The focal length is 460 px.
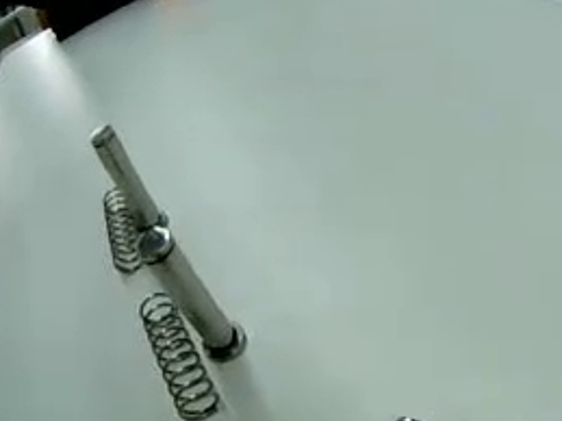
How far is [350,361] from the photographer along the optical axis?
14.7 centimetres

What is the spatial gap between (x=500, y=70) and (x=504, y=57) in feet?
0.065

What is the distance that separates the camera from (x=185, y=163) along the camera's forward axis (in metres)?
0.254

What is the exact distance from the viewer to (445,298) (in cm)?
15.3

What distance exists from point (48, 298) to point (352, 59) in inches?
9.28

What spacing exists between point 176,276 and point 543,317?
0.396 ft

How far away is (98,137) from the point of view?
0.184m

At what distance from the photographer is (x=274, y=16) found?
1.293 ft

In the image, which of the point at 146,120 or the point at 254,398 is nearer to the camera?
the point at 254,398

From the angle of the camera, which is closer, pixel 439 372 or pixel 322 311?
pixel 439 372

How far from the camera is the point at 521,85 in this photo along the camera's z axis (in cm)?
23.4

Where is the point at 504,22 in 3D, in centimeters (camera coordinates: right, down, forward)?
(16.2, -14.7, 29.8)

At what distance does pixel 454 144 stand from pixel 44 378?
222 mm

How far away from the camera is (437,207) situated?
0.604ft

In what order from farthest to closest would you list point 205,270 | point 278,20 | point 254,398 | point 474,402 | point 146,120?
point 278,20, point 146,120, point 205,270, point 254,398, point 474,402

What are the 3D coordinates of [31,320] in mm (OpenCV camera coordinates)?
(-130, 51, 203)

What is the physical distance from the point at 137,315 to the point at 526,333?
0.153 meters

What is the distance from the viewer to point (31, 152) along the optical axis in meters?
0.336

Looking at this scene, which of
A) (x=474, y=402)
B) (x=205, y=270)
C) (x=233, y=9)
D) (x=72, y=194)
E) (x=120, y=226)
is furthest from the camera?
(x=233, y=9)

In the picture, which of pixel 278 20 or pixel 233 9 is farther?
pixel 233 9

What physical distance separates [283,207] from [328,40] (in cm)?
17.8

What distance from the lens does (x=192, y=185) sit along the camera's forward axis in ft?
0.783

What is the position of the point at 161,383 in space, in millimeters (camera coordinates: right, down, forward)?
(-48, 63, 160)
